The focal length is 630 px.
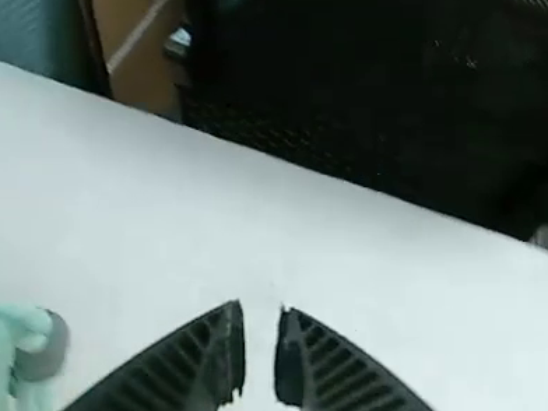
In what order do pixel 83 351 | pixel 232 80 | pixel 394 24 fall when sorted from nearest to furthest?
1. pixel 83 351
2. pixel 394 24
3. pixel 232 80

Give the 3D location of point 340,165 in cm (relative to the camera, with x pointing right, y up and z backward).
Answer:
(7.0, 4.2, -66.5)

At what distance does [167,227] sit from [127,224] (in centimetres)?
2.6

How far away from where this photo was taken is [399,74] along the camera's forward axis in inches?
20.73

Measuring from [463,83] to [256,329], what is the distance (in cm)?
26.6

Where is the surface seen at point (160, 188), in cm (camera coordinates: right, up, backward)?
(-8.2, 1.2, -45.2)

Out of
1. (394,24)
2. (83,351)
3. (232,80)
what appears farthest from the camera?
(232,80)

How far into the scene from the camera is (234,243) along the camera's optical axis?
0.427m

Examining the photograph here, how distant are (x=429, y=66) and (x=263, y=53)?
155mm

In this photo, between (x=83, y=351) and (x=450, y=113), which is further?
(x=450, y=113)

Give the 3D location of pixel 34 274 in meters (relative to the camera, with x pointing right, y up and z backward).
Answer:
(-0.148, -0.043, -0.391)

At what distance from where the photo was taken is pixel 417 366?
1.253 feet

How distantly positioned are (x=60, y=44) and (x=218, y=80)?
0.663m

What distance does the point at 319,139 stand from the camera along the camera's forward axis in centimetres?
64.5

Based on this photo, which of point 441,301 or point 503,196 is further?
point 503,196

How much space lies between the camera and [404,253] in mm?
439

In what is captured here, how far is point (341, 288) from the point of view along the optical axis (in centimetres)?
41.3

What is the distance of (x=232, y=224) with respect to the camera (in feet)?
1.438

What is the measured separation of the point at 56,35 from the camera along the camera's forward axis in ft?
3.811

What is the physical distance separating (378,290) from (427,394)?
0.247 feet

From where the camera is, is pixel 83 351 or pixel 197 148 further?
pixel 197 148

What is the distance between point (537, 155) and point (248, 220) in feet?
0.903

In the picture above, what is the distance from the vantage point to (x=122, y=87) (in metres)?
1.252
